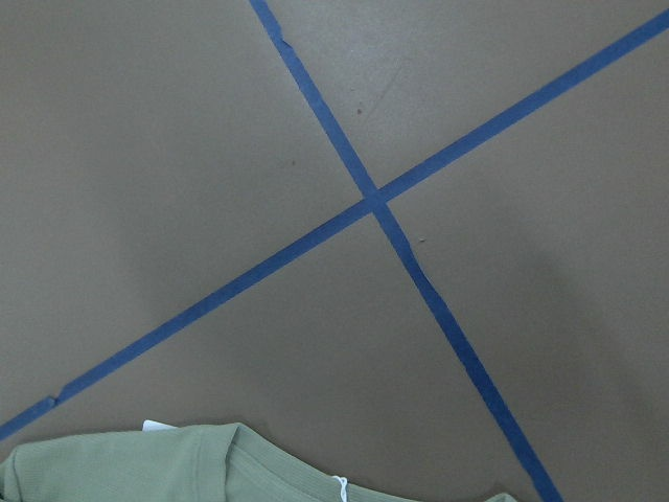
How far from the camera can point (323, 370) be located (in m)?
0.30

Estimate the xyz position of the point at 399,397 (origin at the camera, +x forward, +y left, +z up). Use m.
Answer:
(0.286, -0.038, -0.088)

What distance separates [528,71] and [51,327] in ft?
1.20

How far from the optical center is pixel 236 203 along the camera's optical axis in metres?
0.33

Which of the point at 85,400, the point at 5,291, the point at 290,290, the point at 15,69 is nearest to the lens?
the point at 290,290

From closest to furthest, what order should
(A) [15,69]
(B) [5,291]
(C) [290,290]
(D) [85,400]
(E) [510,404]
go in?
(E) [510,404]
(C) [290,290]
(D) [85,400]
(B) [5,291]
(A) [15,69]

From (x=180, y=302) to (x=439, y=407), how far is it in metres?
0.18

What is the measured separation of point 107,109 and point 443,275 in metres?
0.28

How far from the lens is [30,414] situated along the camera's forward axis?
0.34m

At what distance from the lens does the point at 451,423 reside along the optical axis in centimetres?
27.7

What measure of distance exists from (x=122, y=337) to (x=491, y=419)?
0.24 metres

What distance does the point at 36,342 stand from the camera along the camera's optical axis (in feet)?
1.14

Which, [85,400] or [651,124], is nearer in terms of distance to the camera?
[651,124]

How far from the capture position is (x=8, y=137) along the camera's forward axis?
38.3cm

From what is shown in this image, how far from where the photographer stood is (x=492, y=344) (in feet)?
0.91

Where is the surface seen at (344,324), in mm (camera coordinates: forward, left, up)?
(299, -5, -47)

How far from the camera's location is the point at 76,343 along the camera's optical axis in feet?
1.11

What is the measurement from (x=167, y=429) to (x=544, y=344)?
239 mm

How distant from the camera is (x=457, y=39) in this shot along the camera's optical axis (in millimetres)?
308

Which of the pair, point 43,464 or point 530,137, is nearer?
point 530,137

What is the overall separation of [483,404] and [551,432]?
0.04 metres

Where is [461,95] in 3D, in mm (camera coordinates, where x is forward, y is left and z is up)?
(302, -79, 96)
